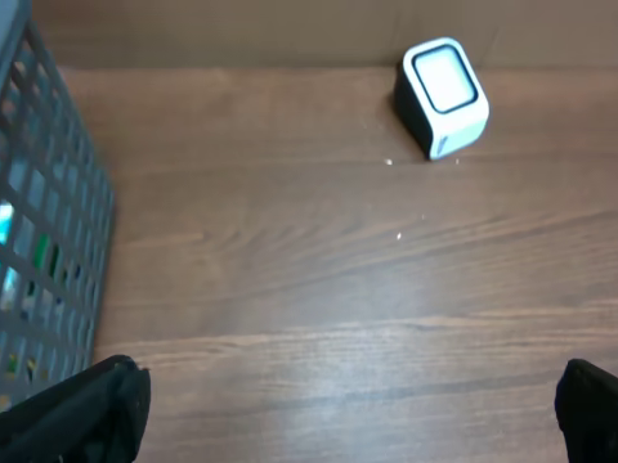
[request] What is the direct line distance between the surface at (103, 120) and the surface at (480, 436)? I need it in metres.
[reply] 0.583
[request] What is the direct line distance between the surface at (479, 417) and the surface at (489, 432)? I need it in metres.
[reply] 0.017
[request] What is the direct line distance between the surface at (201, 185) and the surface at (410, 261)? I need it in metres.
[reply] 0.269
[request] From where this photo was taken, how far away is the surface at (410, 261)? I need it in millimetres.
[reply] 488
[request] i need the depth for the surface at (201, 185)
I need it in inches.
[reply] 20.6
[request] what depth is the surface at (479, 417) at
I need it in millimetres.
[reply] 419
